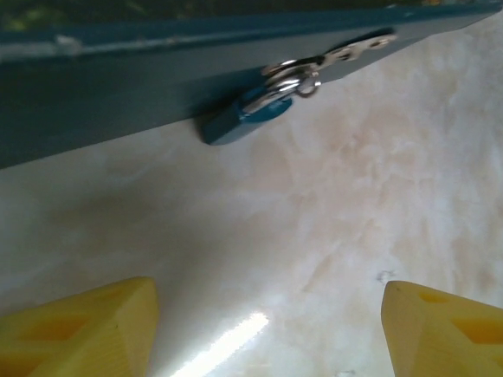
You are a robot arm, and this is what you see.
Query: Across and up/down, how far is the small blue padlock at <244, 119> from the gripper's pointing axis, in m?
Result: It's 0.008 meters to the left and 0.041 meters up.
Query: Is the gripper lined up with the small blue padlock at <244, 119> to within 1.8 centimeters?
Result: no
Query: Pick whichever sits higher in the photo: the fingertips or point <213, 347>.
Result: In the photo, the fingertips appear higher than point <213, 347>.
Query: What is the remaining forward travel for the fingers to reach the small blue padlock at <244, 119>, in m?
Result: Around 0.029 meters to go.
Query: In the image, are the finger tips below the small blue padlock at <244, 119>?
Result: Yes.
